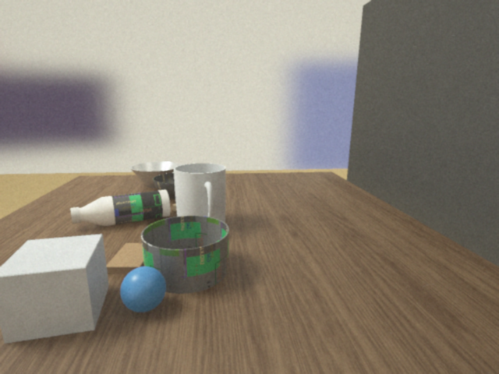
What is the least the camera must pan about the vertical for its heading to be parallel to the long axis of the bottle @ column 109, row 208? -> approx. 62 deg
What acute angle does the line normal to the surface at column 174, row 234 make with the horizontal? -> approx. 2 deg
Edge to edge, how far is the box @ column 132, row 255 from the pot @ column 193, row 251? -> approx. 0.6 centimeters
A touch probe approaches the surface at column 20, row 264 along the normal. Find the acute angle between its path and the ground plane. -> approx. 90 deg
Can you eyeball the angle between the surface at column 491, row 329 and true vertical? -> approx. 90 deg
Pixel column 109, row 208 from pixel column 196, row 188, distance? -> approx. 17.6 centimeters
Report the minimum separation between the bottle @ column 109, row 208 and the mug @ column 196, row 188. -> approx. 2.2 centimeters
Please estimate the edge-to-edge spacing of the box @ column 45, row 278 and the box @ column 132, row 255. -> approx. 2.9 centimeters
